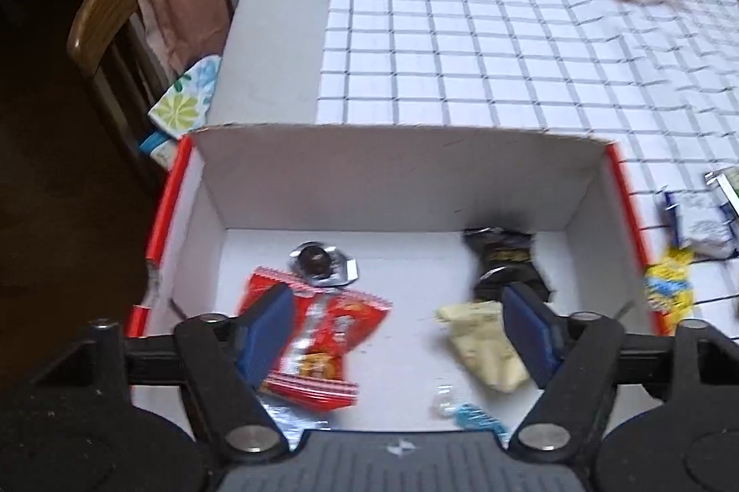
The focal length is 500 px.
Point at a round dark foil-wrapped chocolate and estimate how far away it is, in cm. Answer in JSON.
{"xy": [317, 259], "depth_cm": 35.3}
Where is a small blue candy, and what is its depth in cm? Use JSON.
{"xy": [475, 415], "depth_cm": 28.7}
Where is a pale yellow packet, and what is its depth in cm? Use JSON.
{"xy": [482, 342], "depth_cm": 29.9}
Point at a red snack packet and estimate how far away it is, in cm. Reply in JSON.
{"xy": [316, 336], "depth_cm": 28.1}
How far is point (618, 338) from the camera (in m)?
0.09
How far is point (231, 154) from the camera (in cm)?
31.3
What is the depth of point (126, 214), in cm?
122.6
